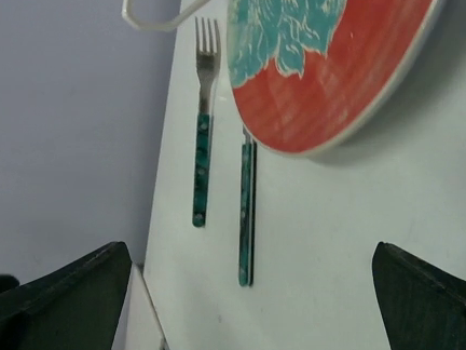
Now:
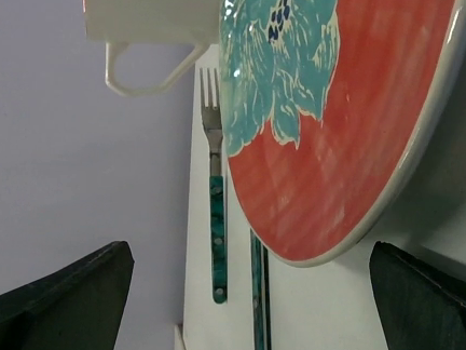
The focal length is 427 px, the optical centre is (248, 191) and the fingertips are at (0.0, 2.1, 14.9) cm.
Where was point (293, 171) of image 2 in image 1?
[296, 95]
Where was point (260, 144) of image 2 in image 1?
[264, 77]
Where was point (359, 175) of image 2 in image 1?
[360, 87]
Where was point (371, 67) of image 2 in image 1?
[374, 12]
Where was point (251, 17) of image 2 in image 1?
out of view
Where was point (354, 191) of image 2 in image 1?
[355, 98]
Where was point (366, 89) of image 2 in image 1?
[368, 28]
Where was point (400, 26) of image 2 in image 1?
out of view
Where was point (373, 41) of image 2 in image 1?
out of view
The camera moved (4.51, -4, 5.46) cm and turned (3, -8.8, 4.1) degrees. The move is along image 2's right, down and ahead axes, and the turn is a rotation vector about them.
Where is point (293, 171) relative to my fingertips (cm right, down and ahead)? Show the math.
In image 1: (296, 95)
Lens distortion: small
Corrected for the turn = (296, 95) rotated by (-3, 8.8, -4.1) degrees = (357, 110)
Parallax in x = 357 - 293 = 64 px
Pixels from centre = 357 - 248 = 109 px
Depth = (focal length * move right - pixels from centre * move ahead) / parallax = (427 * 4.51 - 109 * 5.46) / 64 = (1925.77 - 595.14) / 64 = 1330.63 / 64 = 20.8 cm
Right of the camera = (x - centre x) * depth / focal length = (293 - 248) * 20.8 / 427 = 2.2 cm
Down from the camera = (y - centre y) * depth / focal length = (171 - 191) * 20.8 / 427 = -1.0 cm
From the fingertips = (right, down, depth) - fingertips = (2.2, -1.0, 20.8) - (0.0, 2.1, 14.9) = (2.2, -3.1, 5.9) cm
Between the fingers? no
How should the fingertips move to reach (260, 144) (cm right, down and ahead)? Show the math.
In image 1: (264, 77)
Lens distortion: small
Corrected for the turn = (264, 77) rotated by (-3, 8.8, -4.1) degrees = (322, 96)
Parallax in x = 322 - 260 = 62 px
Pixels from centre = 322 - 248 = 74 px
Depth = (focal length * move right - pixels from centre * move ahead) / parallax = (427 * 4.51 - 74 * 5.46) / 62 = (1925.77 - 404.04) / 62 = 1521.73 / 62 = 24.5 cm
Right of the camera = (x - centre x) * depth / focal length = (260 - 248) * 24.5 / 427 = 0.7 cm
Down from the camera = (y - centre y) * depth / focal length = (144 - 191) * 24.5 / 427 = -2.7 cm
From the fingertips = (right, down, depth) - fingertips = (0.7, -2.7, 24.5) - (0.0, 2.1, 14.9) = (0.7, -4.8, 9.6) cm
Between the fingers? no
